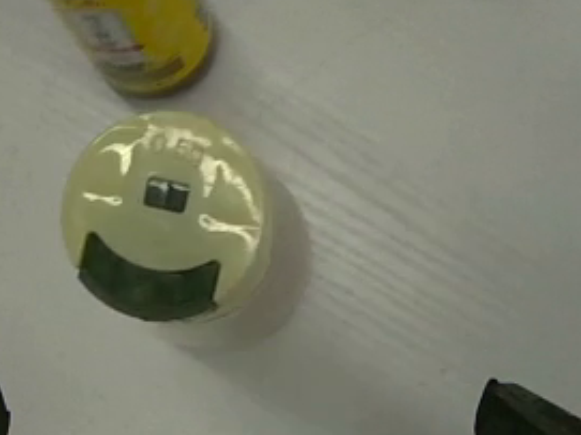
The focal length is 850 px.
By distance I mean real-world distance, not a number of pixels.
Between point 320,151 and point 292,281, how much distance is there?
45 millimetres

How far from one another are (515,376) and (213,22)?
0.517 feet

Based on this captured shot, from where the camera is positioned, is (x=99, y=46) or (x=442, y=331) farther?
(x=442, y=331)

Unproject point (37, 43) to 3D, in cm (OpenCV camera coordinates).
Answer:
(-9.0, -6.1, 29.8)

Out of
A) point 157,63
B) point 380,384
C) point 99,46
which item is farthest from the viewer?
point 380,384

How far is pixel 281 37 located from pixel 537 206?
10.3 centimetres

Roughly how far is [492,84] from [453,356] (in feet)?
0.30

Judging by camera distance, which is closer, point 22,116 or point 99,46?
point 99,46

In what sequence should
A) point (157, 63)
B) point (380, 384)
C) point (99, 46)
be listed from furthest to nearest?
point (380, 384) → point (157, 63) → point (99, 46)

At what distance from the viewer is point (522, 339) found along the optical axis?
28.1cm

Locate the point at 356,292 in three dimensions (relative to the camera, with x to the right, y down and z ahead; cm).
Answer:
(2.2, 2.5, 28.5)

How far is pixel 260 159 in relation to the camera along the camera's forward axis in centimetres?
29.1

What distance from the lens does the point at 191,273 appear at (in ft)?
0.60

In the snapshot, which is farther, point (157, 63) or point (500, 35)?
point (500, 35)

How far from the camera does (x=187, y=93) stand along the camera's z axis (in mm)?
295

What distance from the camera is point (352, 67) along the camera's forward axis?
0.29 metres

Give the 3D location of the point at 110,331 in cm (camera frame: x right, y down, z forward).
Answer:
(-6.2, 3.9, 28.5)

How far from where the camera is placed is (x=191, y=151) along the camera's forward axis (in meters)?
0.18

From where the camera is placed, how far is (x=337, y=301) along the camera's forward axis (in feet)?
0.93

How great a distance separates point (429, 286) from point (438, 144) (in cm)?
4.8

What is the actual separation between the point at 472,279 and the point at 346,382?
0.05 metres

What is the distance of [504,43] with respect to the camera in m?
0.29

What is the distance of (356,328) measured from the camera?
0.929 feet
